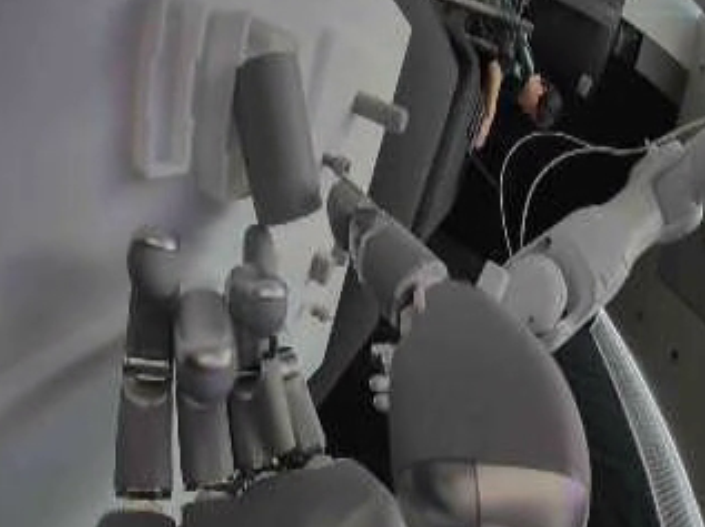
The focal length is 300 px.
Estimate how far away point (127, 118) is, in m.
0.087
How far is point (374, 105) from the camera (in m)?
0.206
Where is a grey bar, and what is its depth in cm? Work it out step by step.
Position in the image: (279, 136)
Endpoints: (241, 145), (309, 131)
Span in the image = √((309 − 241)² + (145 − 131)²) = 69 px
True span ≈ 2.8 cm
Distance from the camera = focal length × true span / span in the image = 300 × 2.8 / 69 = 12.2 cm
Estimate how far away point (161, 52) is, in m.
0.084
